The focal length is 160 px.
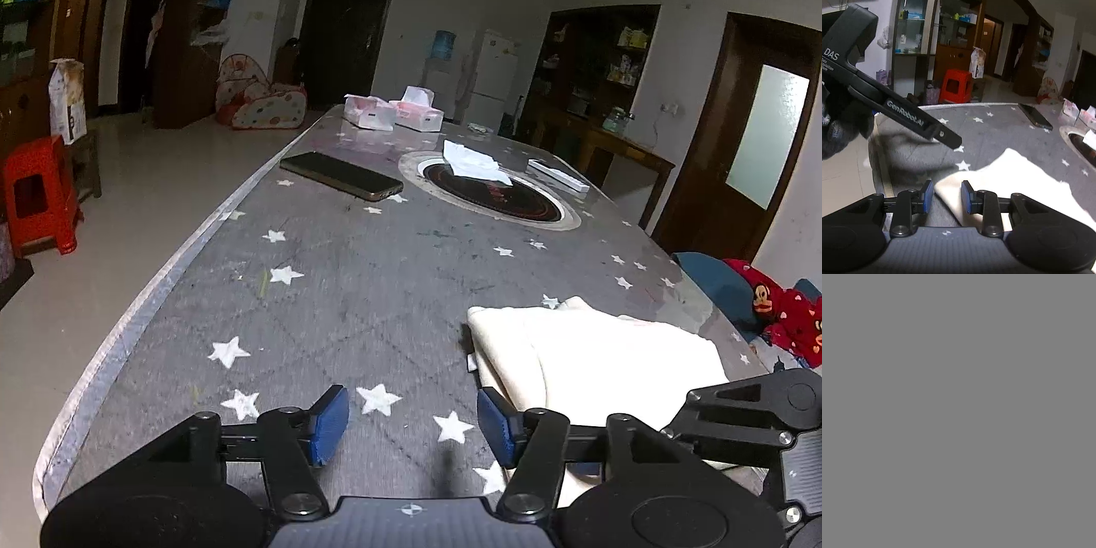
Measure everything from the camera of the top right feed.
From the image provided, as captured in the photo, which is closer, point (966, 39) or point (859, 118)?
point (859, 118)

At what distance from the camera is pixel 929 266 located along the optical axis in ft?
0.11

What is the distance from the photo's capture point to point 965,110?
412 mm

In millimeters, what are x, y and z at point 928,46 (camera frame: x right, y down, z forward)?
(-300, -955, 1437)

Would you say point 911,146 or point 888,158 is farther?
point 911,146

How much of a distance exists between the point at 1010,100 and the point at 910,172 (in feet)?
10.10

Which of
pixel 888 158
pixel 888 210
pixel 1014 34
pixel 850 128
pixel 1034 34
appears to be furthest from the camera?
pixel 1014 34

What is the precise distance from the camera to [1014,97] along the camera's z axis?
3.26 meters

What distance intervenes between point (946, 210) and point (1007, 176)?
0.10 meters

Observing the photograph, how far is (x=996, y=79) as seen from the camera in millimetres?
4596

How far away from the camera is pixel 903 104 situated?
4.63 inches

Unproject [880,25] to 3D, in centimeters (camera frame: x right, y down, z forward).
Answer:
(-85.0, -128.2, 128.7)

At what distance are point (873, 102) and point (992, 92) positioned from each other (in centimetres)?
328.6

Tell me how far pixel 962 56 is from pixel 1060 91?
9.619 ft

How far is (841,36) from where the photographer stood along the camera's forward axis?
82 mm

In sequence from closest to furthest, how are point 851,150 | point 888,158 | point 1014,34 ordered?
point 888,158, point 851,150, point 1014,34

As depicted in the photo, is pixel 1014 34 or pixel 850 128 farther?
pixel 1014 34

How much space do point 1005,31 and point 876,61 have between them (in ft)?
14.32

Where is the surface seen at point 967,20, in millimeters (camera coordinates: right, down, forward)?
(165, -1753, 1887)

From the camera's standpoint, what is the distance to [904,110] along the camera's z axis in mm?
119

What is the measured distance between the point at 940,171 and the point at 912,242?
0.17m

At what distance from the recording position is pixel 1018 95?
3.56 metres

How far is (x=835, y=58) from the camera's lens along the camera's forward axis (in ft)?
0.29
